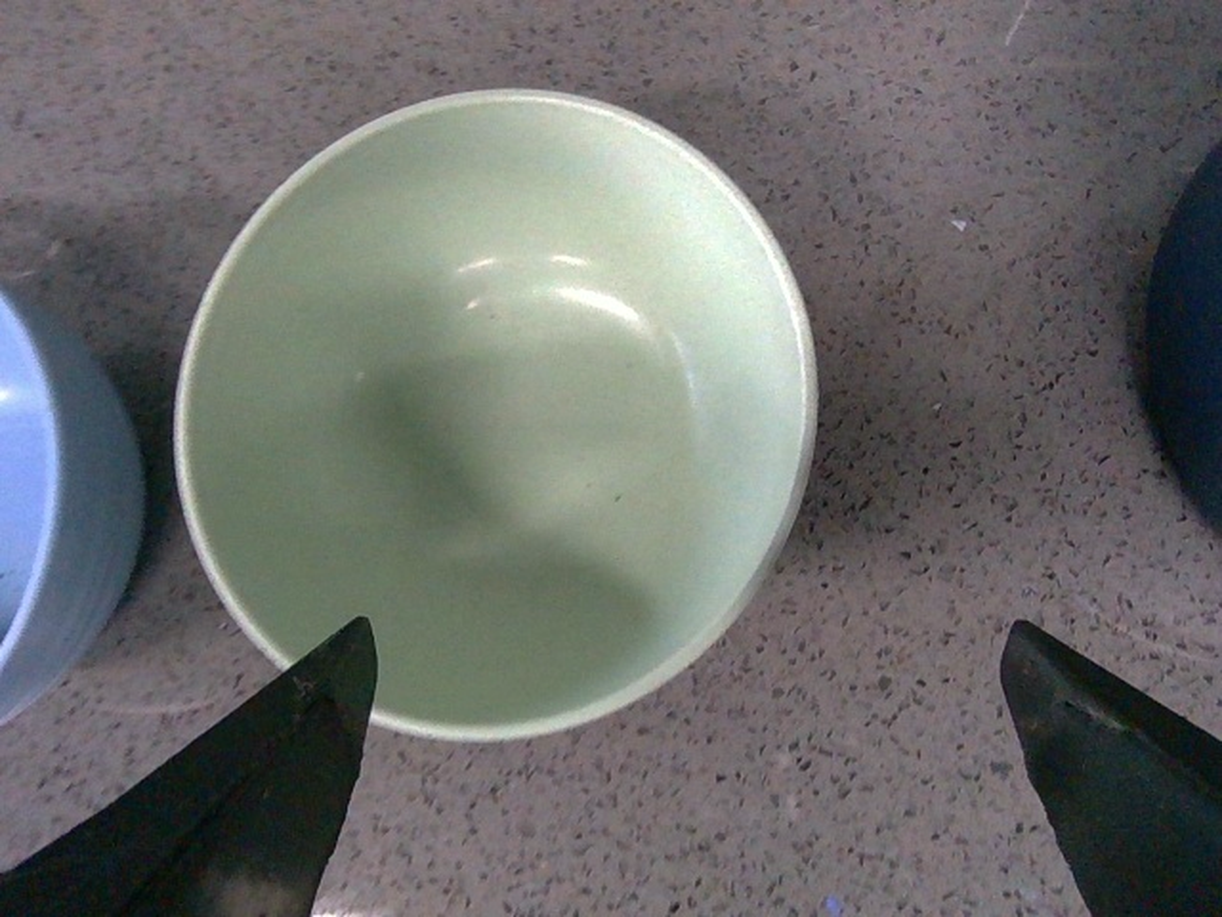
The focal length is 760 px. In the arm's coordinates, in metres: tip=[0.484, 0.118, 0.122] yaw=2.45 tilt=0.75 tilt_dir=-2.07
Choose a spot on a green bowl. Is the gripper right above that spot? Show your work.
Green bowl: pixel (493, 419)
Spot straight below the gripper: (691, 635)
Error right in the image ≈ -0.057 m
Error up in the image ≈ 0.057 m
Image right, in the arm's axes = (cos(yaw), sin(yaw)) = (cos(2.45), sin(2.45)) = (-0.770, 0.638)
Image up, in the arm's axes = (-sin(yaw), cos(yaw)) = (-0.638, -0.770)
Move = error right * image right + error up * image up = -0.057 * (-0.770, 0.638) + 0.057 * (-0.638, -0.770) = (0.008, -0.080) m
Goal = tip + move = (0.484, 0.118) + (0.008, -0.080) = (0.492, 0.038) m
Distance to move = sqrt(0.008^2 + (-0.080)^2) = 0.080 m
Lined up (within 0.02 m)? 0.080 >= 0.02, so no
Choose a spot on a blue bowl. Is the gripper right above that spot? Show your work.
Blue bowl: pixel (69, 457)
Spot straight below the gripper: (691, 635)
Error right in the image ≈ -0.137 m
Error up in the image ≈ 0.036 m
Image right, in the arm's axes = (cos(yaw), sin(yaw)) = (cos(2.45), sin(2.45)) = (-0.770, 0.638)
Image up, in the arm's axes = (-sin(yaw), cos(yaw)) = (-0.638, -0.770)
Move = error right * image right + error up * image up = -0.137 * (-0.770, 0.638) + 0.036 * (-0.638, -0.770) = (0.083, -0.115) m
Goal = tip + move = (0.484, 0.118) + (0.083, -0.115) = (0.567, 0.003) m
Distance to move = sqrt(0.083^2 + (-0.115)^2) = 0.142 m
Lined up (within 0.02 m)? 0.142 >= 0.02, so no
